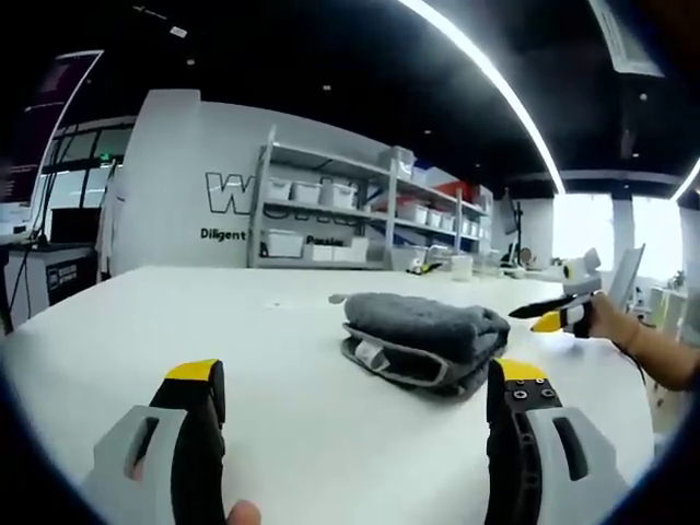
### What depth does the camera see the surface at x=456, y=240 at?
348.4 cm

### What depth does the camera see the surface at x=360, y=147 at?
313.7 cm

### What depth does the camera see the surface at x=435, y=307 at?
24.9 cm

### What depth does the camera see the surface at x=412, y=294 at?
66.8 cm

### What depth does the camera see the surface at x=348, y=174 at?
285.4 cm

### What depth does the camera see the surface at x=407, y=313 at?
23.9 cm

